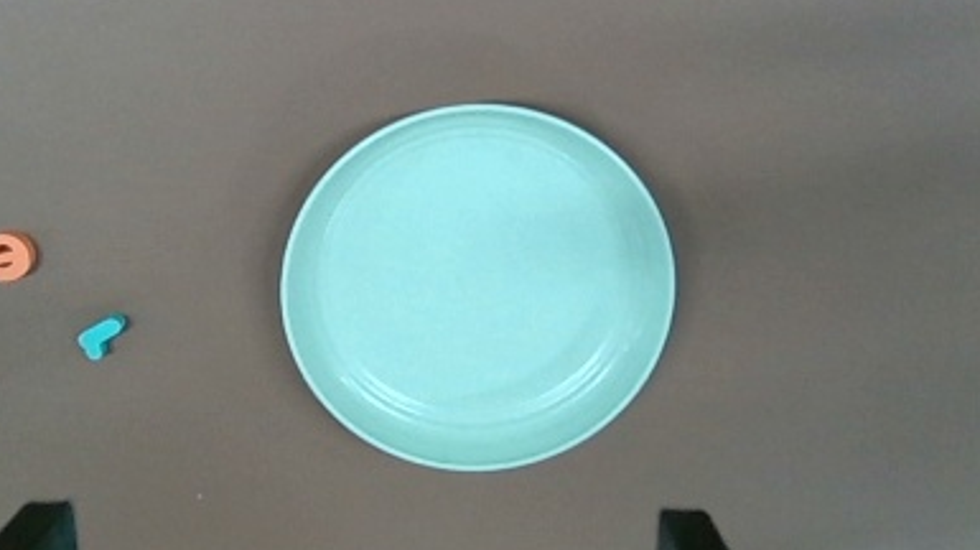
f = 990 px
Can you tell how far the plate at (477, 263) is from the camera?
514 millimeters.
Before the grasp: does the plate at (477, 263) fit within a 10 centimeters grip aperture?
No.
